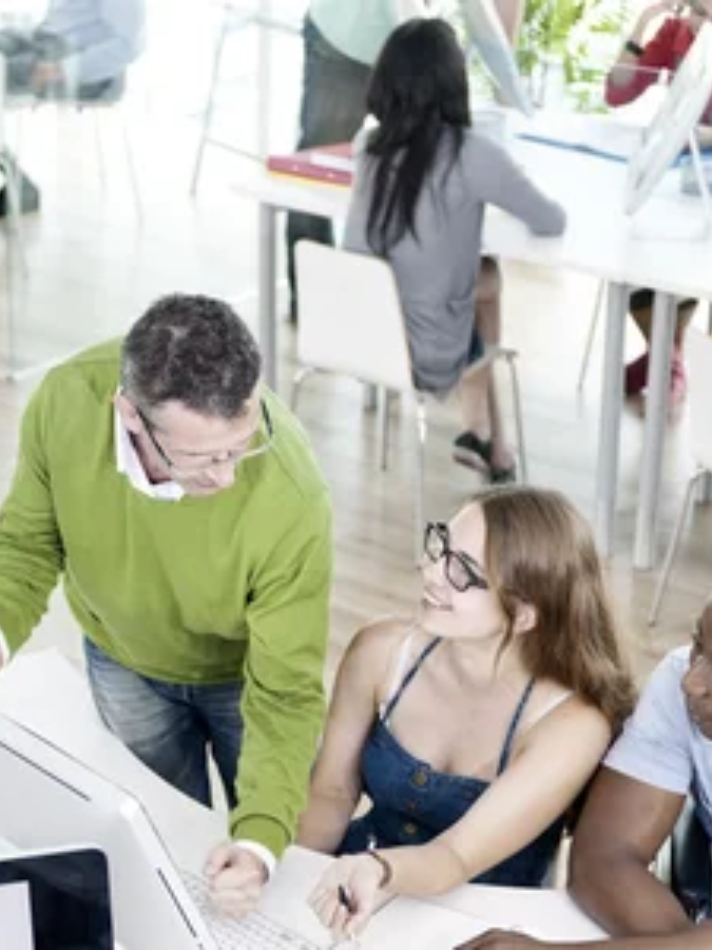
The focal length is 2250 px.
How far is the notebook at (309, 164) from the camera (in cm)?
596.1
